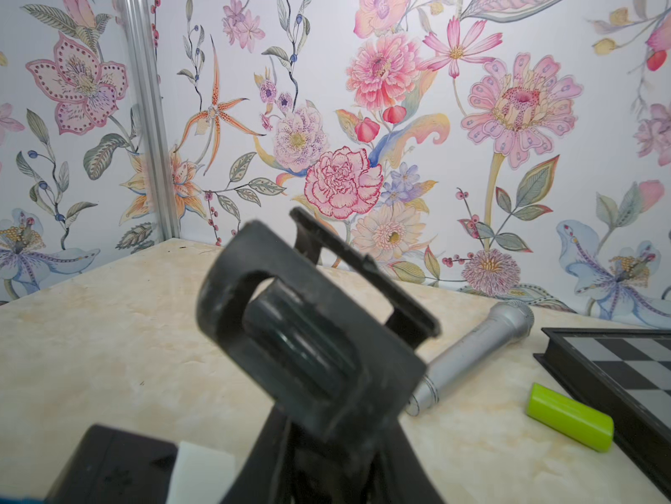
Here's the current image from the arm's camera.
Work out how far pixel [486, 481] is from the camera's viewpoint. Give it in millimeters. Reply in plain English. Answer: Seen from the camera, pixel [486, 481] lies at a depth of 242 millimeters.
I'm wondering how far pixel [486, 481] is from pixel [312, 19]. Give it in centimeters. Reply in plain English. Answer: Measured point to point, pixel [312, 19] and pixel [486, 481] are 62.1 centimeters apart.
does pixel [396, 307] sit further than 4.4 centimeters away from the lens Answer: Yes.
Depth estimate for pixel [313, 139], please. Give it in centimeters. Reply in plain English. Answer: From the lens, pixel [313, 139] is about 53.8 centimeters away.
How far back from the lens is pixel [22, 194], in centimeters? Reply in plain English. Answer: From the lens, pixel [22, 194] is about 44.0 centimeters away.
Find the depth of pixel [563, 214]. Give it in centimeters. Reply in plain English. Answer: Pixel [563, 214] is at a depth of 46.5 centimeters.
